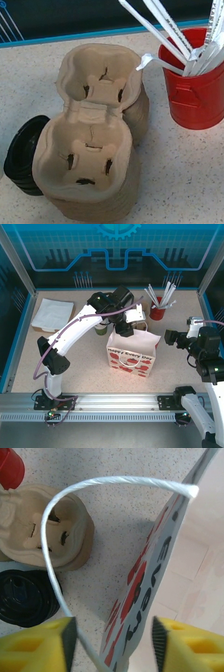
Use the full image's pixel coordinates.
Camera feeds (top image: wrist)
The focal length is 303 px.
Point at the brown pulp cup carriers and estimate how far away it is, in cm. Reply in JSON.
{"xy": [87, 154], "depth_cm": 37.5}
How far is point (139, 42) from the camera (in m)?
0.618
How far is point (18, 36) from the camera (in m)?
0.736
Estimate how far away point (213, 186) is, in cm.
40.3
